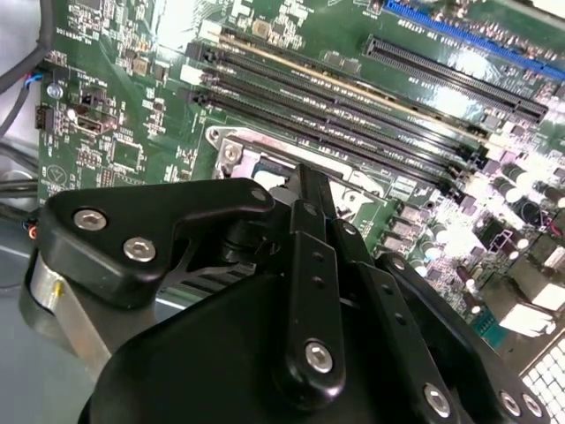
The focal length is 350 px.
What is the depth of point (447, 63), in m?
0.163
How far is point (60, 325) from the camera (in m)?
0.076
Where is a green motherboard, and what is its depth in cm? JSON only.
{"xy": [415, 99], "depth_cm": 17.2}
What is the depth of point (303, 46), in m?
0.166
